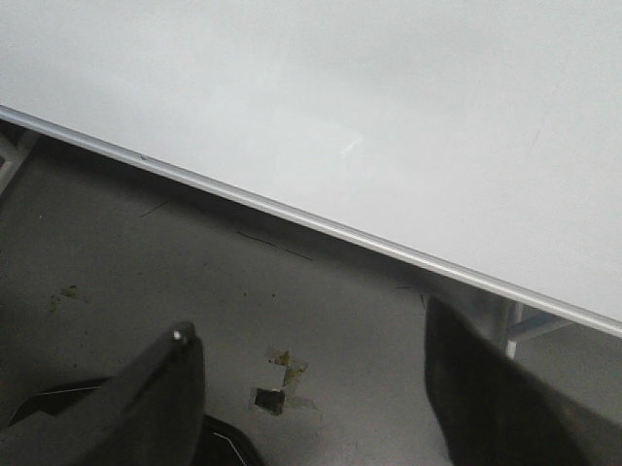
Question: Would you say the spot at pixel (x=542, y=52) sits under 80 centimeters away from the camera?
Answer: Yes

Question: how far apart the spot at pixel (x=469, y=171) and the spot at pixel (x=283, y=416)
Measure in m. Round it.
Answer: Approx. 0.79 meters

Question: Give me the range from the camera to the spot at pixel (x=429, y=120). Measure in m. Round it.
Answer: Approx. 0.40 meters

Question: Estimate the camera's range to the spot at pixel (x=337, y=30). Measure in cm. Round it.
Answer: Approx. 38 centimeters

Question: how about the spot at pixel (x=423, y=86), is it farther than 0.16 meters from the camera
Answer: Yes

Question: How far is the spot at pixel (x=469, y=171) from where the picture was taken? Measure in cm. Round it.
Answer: Approx. 41 centimeters

